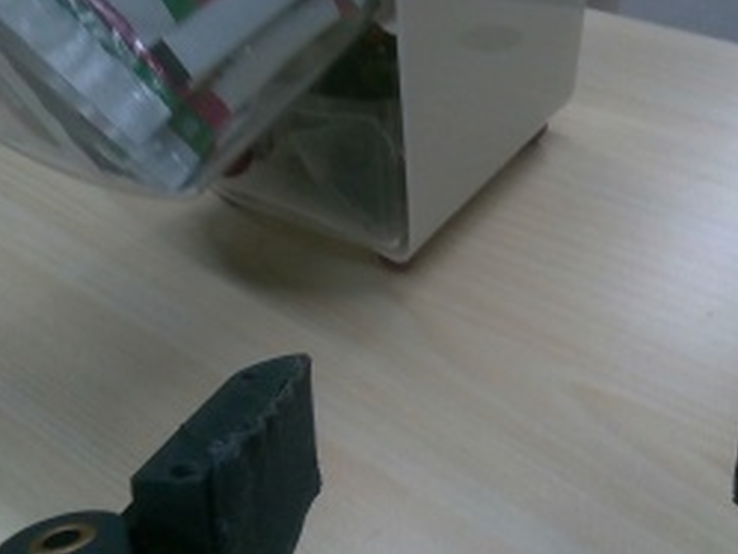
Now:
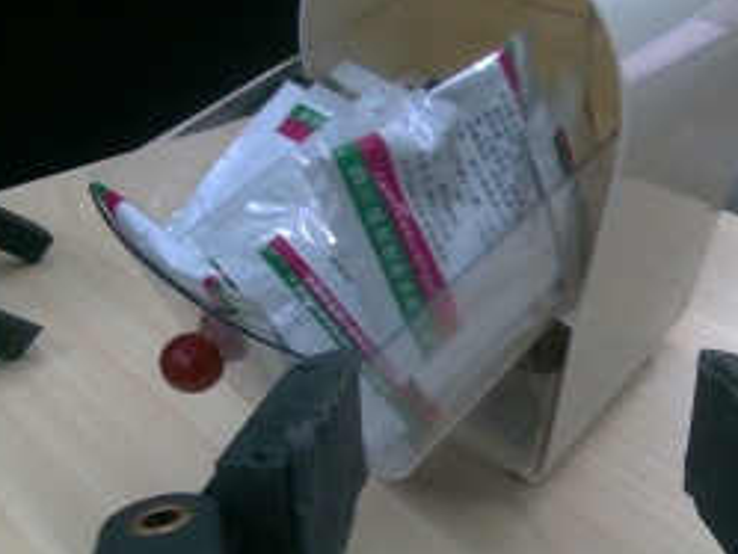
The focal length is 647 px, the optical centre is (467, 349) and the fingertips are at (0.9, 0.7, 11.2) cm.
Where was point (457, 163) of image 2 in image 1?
out of view
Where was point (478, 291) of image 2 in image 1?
out of view
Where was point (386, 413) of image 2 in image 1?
[134, 88]
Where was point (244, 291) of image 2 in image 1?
out of view
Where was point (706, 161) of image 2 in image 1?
out of view
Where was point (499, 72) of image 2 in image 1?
out of view
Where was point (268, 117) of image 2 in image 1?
out of view
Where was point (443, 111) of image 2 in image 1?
out of view
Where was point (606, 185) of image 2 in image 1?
out of view
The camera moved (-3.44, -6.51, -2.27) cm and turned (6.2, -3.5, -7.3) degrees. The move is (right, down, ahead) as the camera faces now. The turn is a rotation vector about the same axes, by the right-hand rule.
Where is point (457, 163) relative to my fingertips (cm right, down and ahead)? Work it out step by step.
Match in image 1: out of view, so can't triangulate
Estimated depth ~ 16.4 cm
Right of the camera = (x - centre x) * depth / focal length = (457 - 467) * 16.4 / 647 = -0.3 cm
Down from the camera = (y - centre y) * depth / focal length = (163 - 349) * 16.4 / 647 = -4.7 cm
From the fingertips = (right, down, depth) - fingertips = (-0.3, -4.7, 16.4) - (0.9, 0.7, 11.2) = (-1.2, -5.4, 5.2) cm
Would the fingertips close on that exact spot? no
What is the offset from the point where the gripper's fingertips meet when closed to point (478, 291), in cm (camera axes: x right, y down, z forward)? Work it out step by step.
Match in image 1: out of view, so can't triangulate
Estimated depth ~ 17.7 cm
Right of the camera = (x - centre x) * depth / focal length = (478 - 467) * 17.7 / 647 = 0.3 cm
Down from the camera = (y - centre y) * depth / focal length = (291 - 349) * 17.7 / 647 = -1.6 cm
From the fingertips = (right, down, depth) - fingertips = (0.3, -1.6, 17.7) - (0.9, 0.7, 11.2) = (-0.6, -2.3, 6.5) cm
Would the fingertips close on that exact spot? no
